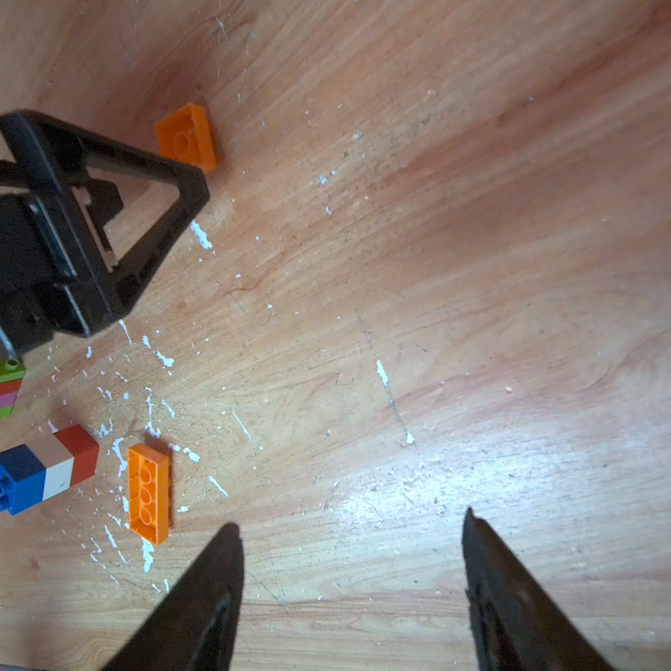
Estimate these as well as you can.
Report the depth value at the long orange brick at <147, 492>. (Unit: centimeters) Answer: 27
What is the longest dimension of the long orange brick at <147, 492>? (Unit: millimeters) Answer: 69
